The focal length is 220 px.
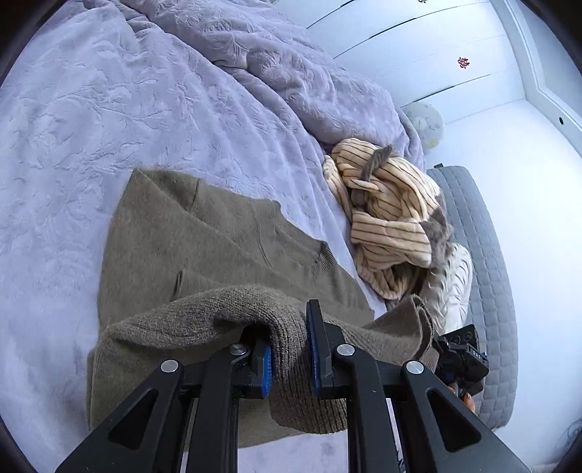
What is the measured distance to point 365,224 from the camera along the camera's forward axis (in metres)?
0.438

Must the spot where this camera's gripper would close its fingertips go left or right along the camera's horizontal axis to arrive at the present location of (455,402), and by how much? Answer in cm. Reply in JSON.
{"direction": "right", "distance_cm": 5.2}

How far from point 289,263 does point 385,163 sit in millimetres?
299

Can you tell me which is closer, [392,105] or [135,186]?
[135,186]

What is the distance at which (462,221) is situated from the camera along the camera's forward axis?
1.000m

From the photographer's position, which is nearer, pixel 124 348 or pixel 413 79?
pixel 124 348

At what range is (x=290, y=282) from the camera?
29.9 centimetres

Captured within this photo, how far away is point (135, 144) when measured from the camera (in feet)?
0.570

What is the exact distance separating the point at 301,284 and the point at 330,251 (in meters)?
0.087

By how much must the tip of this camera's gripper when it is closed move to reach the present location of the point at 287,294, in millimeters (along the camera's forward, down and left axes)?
(159, 26, 7)

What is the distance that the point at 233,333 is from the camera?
107 millimetres

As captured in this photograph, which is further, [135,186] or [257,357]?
[135,186]

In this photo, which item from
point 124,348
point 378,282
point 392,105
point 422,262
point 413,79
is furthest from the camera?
point 413,79

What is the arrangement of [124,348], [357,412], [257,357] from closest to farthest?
[357,412], [257,357], [124,348]

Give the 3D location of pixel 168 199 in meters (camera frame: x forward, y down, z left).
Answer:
(0.187, -0.046, 0.118)

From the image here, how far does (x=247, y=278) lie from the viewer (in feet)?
0.803

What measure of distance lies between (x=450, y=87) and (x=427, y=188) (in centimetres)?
188.8

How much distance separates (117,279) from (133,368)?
73 millimetres

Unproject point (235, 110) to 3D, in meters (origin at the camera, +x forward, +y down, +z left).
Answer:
(0.297, -0.215, 0.090)

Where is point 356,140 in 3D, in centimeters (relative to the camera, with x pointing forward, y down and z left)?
(48.2, -25.6, -15.2)

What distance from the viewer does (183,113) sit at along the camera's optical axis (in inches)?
8.77

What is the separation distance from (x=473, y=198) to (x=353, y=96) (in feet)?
3.523

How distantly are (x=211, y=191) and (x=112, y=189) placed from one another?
0.108 metres

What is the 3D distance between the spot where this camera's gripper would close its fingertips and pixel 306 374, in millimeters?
48

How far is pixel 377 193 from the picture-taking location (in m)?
0.434

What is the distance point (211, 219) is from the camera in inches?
8.63

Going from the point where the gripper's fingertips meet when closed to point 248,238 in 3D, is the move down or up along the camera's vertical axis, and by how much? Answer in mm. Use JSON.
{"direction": "up", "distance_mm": 45}
